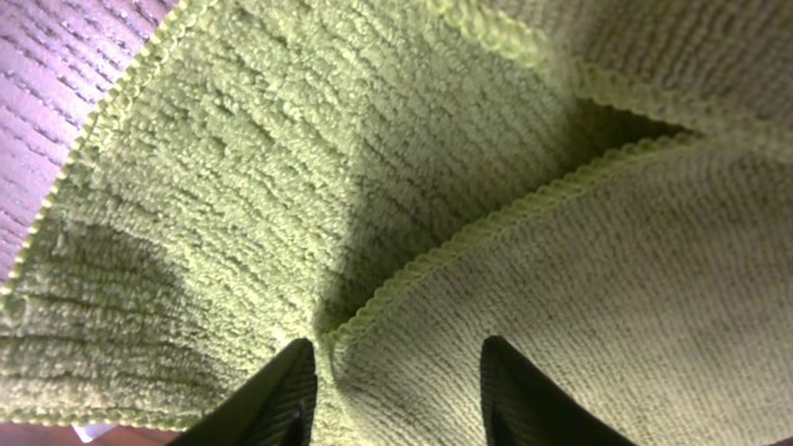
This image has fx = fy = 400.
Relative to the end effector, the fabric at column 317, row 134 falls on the left.
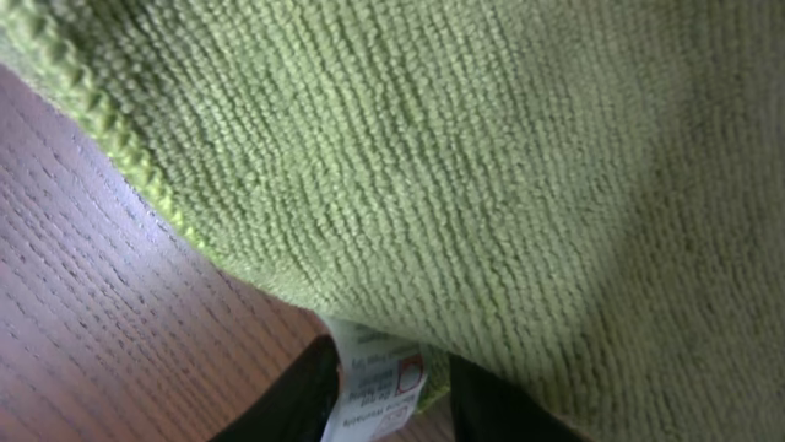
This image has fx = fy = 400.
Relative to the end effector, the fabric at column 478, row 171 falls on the right.
